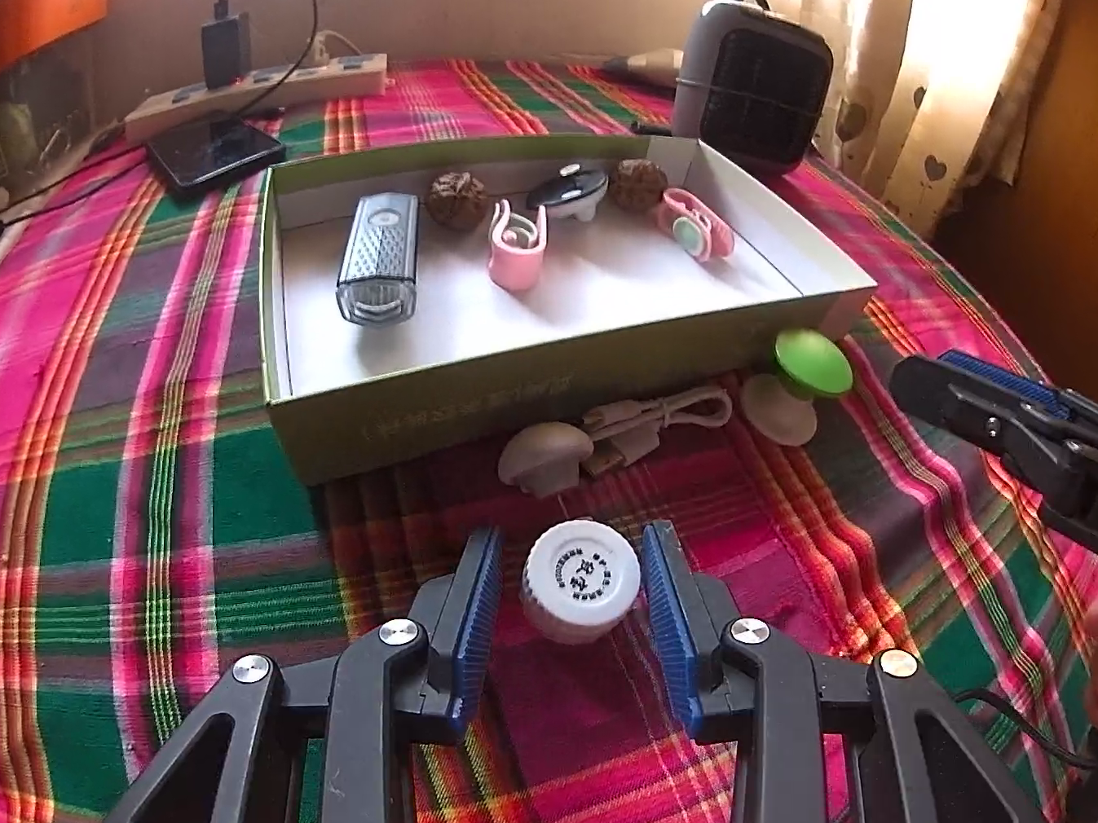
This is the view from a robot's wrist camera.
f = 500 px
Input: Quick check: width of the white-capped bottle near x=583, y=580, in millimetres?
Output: Approximately 30 mm.
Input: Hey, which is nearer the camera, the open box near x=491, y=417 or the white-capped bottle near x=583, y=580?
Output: The white-capped bottle.
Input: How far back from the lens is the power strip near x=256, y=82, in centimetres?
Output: Approximately 30.0 cm.
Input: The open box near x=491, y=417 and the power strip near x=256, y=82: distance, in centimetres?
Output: Approximately 40.8 cm.
